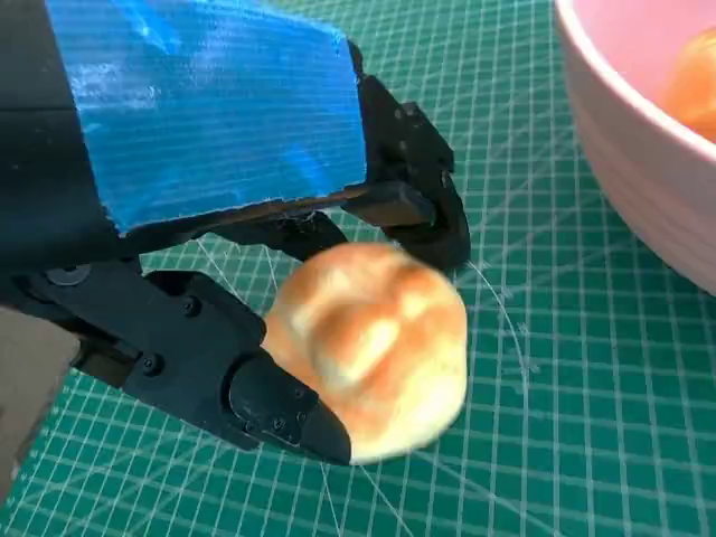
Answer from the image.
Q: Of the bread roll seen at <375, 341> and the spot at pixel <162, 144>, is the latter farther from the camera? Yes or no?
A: No
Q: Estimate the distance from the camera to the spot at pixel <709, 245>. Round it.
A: Roughly 9 centimetres
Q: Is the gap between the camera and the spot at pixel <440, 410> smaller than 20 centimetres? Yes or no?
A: Yes
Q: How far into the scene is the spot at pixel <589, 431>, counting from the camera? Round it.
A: Roughly 14 centimetres
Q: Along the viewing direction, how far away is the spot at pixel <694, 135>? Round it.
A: Roughly 8 centimetres
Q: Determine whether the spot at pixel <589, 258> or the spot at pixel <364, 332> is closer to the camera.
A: The spot at pixel <364, 332>
